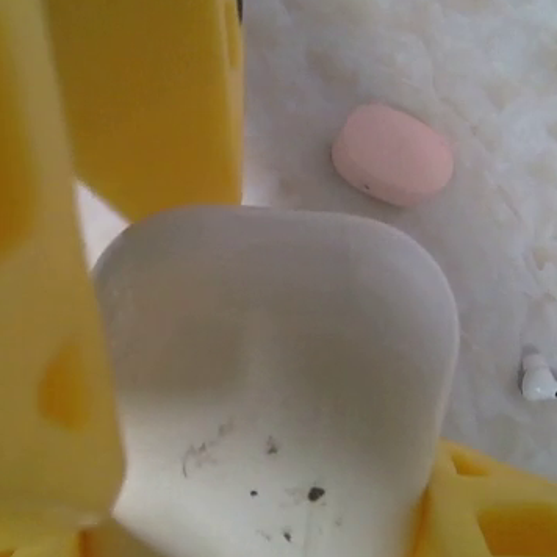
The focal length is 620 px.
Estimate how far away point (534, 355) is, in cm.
30.6
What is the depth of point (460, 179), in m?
0.33
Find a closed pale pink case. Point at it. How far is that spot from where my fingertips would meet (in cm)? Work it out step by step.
Where the fingertips would meet: at (251, 475), depth ≈ 9.3 cm
Closed pale pink case: at (391, 154), depth ≈ 30.0 cm
Ahead = object depth - fingertip depth = 30.0 - 9.3 = 20.7 cm
Right of the fingertips ≈ 7.0 cm
Down from the fingertips ≈ -7.9 cm
Distance = √(ahead² + right² + down²) = √(20.7² + 7.0² + (-7.9)²) = 23.2 cm
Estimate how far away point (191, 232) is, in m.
0.07
